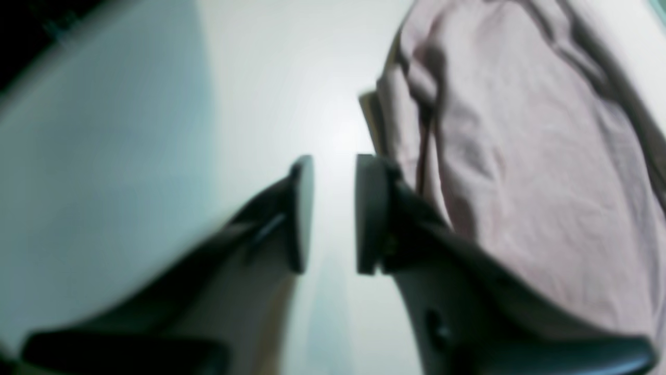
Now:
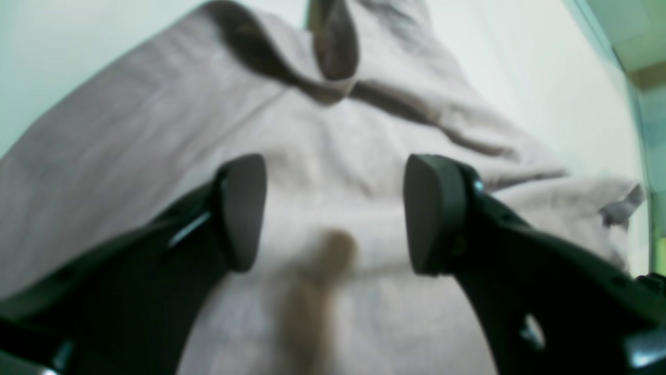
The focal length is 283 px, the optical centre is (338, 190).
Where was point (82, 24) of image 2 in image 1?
[359, 74]
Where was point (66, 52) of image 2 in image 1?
[352, 91]
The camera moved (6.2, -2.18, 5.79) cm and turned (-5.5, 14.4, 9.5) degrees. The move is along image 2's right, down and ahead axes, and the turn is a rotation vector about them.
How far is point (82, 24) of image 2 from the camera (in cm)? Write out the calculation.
Match in image 1: (359, 74)
Lens distortion: small
Without the rotation = (359, 74) rotated by (5.5, -14.4, -9.5) degrees = (263, 42)
Parallax in x = 263 - 82 = 181 px
Pixels from centre = 263 - 338 = -75 px
Depth = (focal length × move right - pixels from centre × move ahead) / parallax = (283 × 6.2 - (-75) × 5.79) / 181 = (1754.6 - (-434.25)) / 181 = 2188.85 / 181 = 12.1 cm
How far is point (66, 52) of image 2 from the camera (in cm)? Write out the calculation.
Match in image 1: (352, 91)
Lens distortion: too large to triangulate
Depth by eye ≈ 11.2 cm
